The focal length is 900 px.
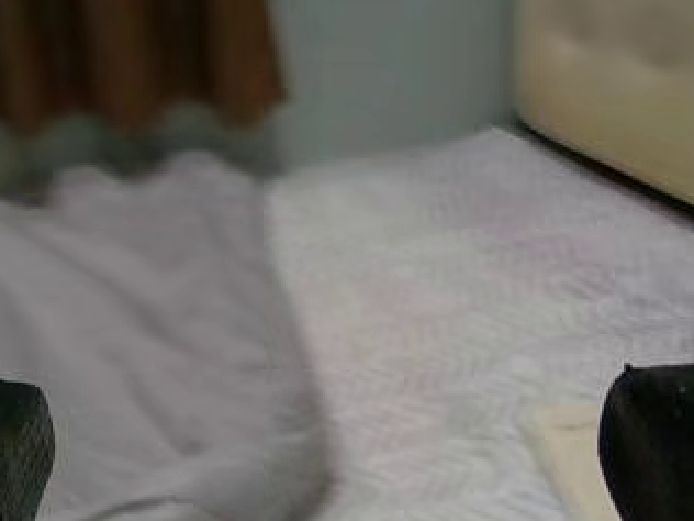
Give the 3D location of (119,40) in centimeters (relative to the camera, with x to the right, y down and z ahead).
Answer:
(-26.1, -25.1, 102.3)

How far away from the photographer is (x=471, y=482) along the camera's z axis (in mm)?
618

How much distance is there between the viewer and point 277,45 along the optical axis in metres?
1.091

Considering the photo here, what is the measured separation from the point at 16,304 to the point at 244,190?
338 mm

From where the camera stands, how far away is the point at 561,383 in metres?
0.729

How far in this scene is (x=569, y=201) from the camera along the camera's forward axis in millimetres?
1070

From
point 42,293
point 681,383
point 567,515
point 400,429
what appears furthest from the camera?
point 42,293

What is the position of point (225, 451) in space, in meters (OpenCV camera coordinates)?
(-0.079, 0.124, 0.565)

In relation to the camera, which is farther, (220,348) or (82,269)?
(82,269)

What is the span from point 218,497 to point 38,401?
443mm

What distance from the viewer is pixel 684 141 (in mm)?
968

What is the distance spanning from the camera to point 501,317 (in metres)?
0.834

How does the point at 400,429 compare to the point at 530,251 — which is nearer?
the point at 400,429

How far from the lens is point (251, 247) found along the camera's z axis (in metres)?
0.951

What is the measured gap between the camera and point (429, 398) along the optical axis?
720mm

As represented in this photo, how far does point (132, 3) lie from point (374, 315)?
0.465m

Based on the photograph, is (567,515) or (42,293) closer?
(567,515)

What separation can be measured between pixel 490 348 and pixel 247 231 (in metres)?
0.325

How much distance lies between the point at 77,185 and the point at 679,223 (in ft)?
2.335

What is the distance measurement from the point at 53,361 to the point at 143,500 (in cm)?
29.1

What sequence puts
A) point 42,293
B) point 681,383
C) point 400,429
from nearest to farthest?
1. point 681,383
2. point 400,429
3. point 42,293

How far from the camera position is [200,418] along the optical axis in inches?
24.98

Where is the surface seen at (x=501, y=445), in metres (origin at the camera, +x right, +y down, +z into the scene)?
(0.113, 0.136, 0.657)
